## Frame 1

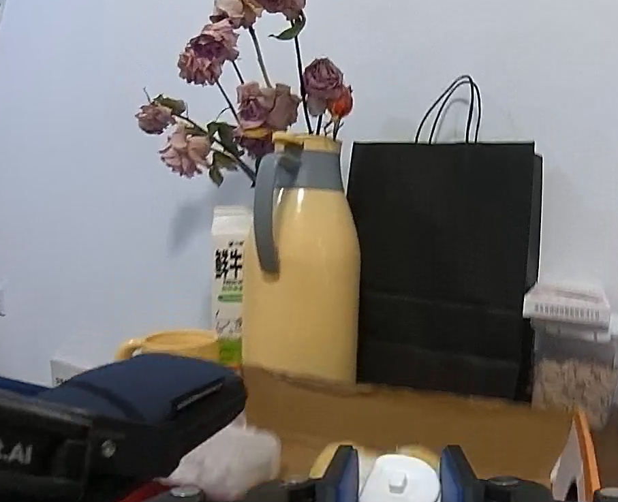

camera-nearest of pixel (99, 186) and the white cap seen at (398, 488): the white cap seen at (398, 488)
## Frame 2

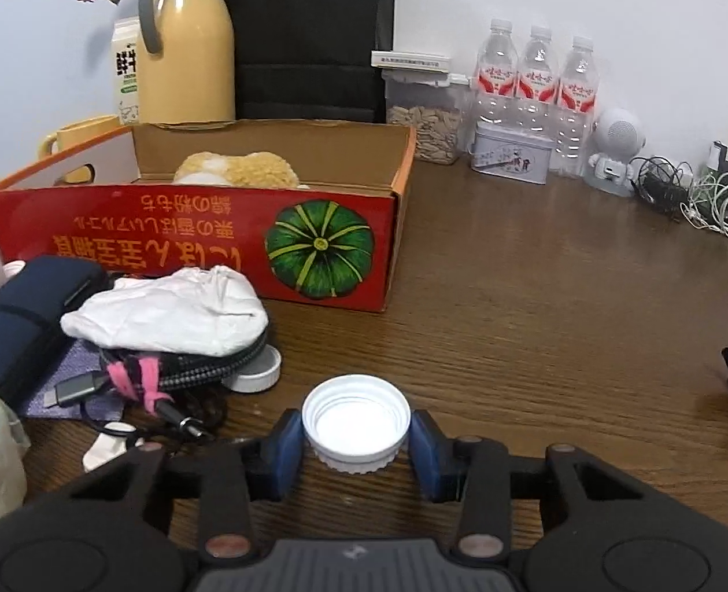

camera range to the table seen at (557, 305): 269 millimeters
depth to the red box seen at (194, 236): 232 millimeters
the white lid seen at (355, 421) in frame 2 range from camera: 138 millimeters
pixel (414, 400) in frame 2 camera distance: 190 millimeters
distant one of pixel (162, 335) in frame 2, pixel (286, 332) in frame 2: pixel (286, 332) in frame 2
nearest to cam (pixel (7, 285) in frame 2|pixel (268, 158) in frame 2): pixel (7, 285) in frame 2
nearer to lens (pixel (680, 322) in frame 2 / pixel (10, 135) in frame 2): pixel (680, 322) in frame 2
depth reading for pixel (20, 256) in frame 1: 1378 millimeters
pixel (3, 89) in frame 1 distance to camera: 1470 millimeters
